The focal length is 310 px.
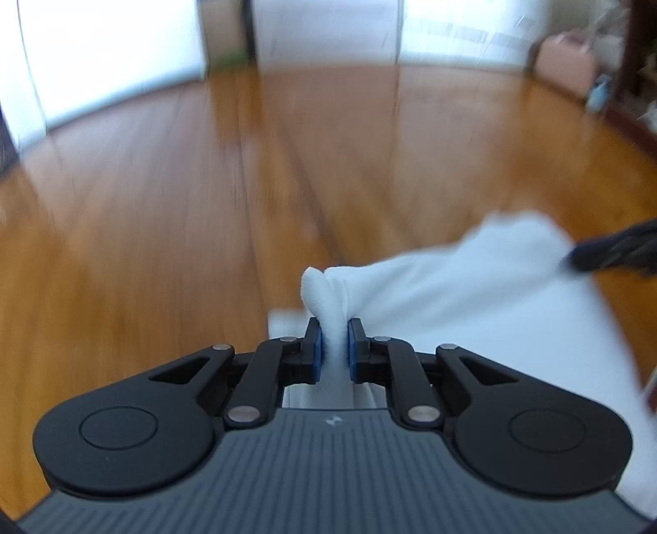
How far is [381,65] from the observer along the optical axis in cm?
83.3

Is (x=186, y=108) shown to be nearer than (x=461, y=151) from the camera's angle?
No

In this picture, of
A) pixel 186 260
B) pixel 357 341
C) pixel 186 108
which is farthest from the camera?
pixel 186 108

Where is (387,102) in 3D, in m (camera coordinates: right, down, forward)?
(0.107, -0.323, 0.560)

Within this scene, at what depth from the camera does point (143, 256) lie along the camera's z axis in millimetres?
271

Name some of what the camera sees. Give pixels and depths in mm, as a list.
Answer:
- white garment (472,296): 205 mm

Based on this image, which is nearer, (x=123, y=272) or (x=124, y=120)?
(x=123, y=272)

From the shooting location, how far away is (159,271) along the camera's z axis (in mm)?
258

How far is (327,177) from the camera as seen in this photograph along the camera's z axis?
14.09 inches

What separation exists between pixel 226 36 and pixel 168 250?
84.1cm

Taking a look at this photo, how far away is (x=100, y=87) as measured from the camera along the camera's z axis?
0.676 meters

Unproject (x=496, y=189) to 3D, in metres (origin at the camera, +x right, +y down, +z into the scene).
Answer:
(0.211, -0.092, 0.351)

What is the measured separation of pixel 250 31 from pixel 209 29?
13.2cm

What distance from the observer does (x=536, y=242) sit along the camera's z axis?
0.240m

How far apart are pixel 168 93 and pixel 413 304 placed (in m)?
0.939

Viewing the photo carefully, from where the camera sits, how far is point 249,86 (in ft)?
2.207

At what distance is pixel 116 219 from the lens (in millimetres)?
316

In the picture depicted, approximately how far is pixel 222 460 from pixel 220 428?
0.040 feet
